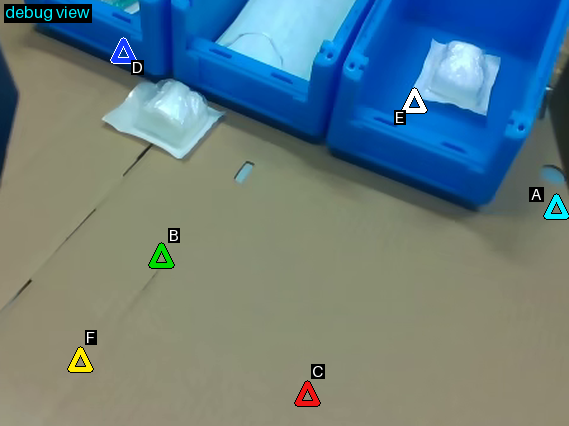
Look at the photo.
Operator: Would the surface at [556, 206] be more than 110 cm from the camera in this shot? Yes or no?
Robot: No.
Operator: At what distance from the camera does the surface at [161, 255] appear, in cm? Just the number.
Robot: 60.2
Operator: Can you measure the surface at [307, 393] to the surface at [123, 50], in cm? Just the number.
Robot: 35.9
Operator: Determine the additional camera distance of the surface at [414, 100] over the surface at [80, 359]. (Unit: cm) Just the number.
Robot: 21.4
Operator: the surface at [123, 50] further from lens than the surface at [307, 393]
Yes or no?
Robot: Yes.
